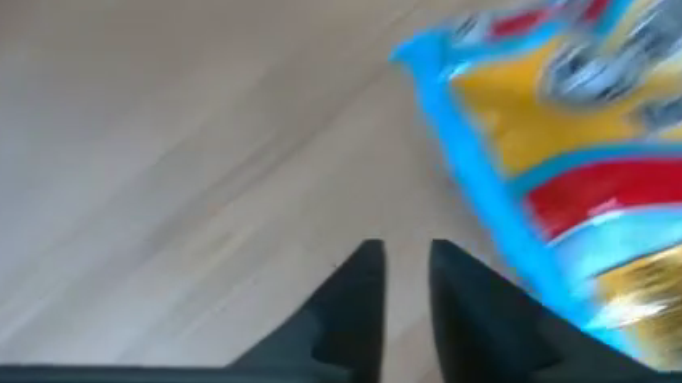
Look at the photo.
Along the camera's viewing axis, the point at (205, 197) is 6.1 inches out.
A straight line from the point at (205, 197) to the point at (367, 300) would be 3.6 inches long.
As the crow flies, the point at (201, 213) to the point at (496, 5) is 4.3 inches.
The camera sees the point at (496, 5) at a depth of 6.2 inches.
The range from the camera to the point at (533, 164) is 5.7 inches.
